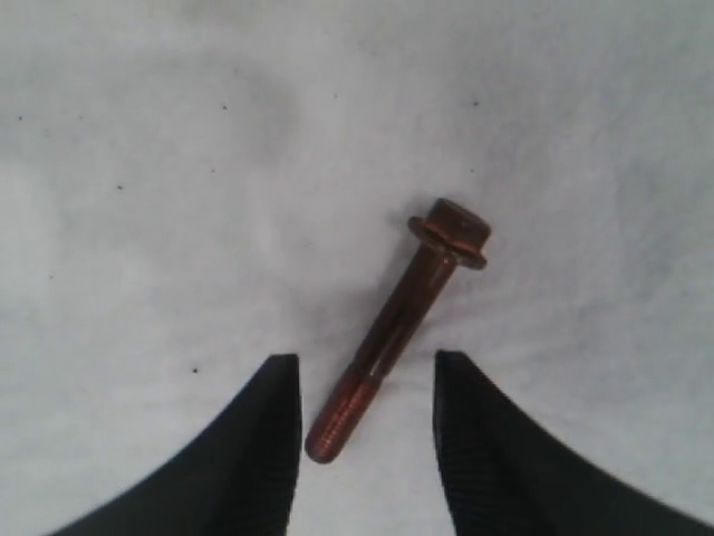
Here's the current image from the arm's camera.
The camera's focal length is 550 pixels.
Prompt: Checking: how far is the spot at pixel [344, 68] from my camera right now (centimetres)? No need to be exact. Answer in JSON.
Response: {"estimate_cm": 14}

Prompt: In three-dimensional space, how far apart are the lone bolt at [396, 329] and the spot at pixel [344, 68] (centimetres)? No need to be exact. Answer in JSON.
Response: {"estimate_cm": 7}

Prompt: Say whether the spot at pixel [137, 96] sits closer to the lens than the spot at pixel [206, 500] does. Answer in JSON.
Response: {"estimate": false}

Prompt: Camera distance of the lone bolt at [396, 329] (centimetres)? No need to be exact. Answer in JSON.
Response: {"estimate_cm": 14}

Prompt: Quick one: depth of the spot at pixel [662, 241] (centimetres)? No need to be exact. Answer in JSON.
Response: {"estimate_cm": 14}

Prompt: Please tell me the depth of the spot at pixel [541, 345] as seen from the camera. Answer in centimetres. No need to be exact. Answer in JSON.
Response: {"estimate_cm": 15}

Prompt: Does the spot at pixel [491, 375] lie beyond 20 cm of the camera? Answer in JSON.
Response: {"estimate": false}

